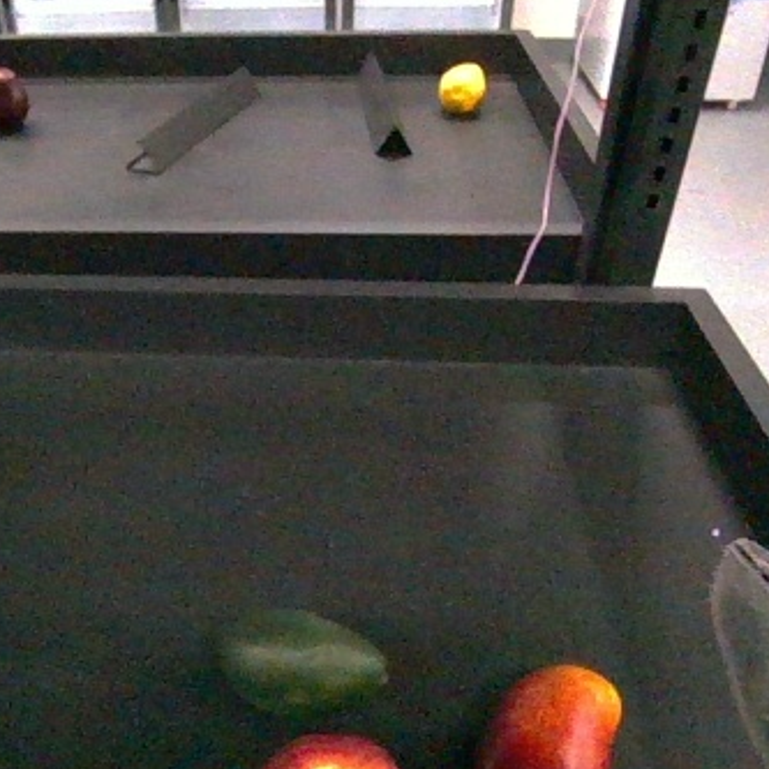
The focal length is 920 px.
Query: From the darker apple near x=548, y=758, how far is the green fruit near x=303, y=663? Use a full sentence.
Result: In the real scene, the darker apple near x=548, y=758 and the green fruit near x=303, y=663 are separated by 5 inches, point to point.
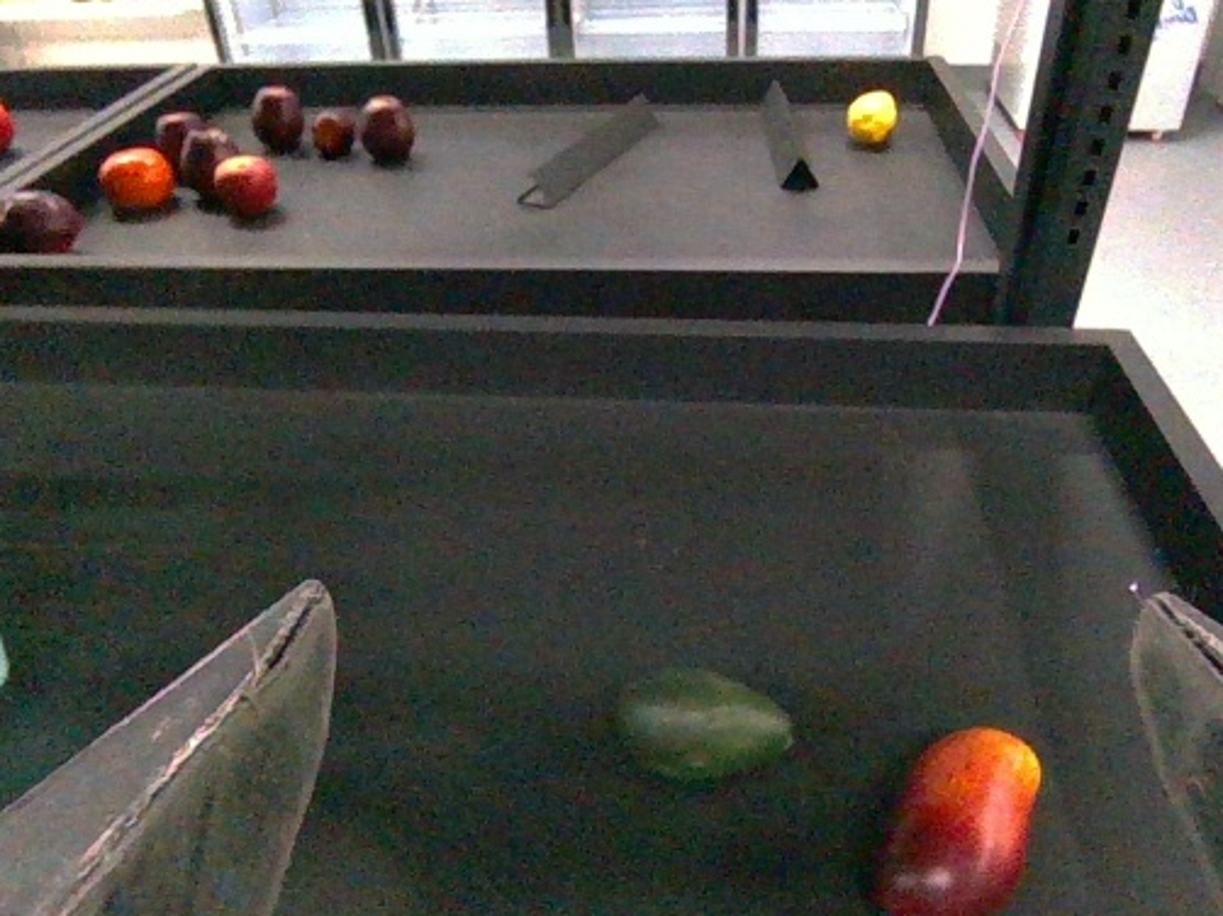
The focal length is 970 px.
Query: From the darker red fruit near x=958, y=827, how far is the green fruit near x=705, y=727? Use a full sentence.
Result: In the real scene, the darker red fruit near x=958, y=827 and the green fruit near x=705, y=727 are separated by 5 inches, point to point.
